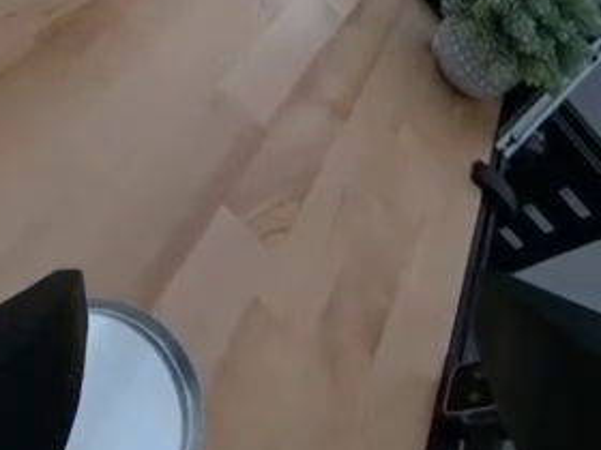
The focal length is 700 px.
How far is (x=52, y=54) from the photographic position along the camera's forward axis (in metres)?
0.373

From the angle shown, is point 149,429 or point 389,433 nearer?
point 149,429

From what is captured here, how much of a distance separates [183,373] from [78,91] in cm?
20.5

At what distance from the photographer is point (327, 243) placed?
18.41 inches

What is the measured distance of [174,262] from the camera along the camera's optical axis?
0.374 metres

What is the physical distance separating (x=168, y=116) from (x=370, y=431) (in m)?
0.224

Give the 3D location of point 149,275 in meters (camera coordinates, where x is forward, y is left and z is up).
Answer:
(0.359, 0.080, -0.026)

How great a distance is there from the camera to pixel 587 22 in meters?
0.629

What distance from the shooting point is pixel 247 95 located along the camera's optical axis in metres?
0.476

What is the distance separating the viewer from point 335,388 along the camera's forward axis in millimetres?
420

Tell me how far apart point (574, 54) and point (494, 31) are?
7.7cm

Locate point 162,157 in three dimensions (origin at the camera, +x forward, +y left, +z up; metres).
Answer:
(0.399, 0.081, 0.040)

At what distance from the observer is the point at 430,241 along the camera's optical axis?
556 millimetres

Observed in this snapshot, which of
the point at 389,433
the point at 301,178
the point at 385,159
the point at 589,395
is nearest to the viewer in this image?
the point at 589,395

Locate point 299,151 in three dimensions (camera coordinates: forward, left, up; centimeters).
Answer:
(48.9, 0.2, 5.2)

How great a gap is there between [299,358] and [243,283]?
0.054m

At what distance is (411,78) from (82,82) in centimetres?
35.5

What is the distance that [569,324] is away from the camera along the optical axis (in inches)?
3.50

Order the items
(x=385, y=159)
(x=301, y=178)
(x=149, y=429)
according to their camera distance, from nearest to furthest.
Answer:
(x=149, y=429) < (x=301, y=178) < (x=385, y=159)

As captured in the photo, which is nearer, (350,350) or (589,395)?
(589,395)

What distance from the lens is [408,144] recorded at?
0.596 meters

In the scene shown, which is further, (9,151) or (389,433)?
(389,433)

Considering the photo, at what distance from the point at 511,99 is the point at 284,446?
0.500m
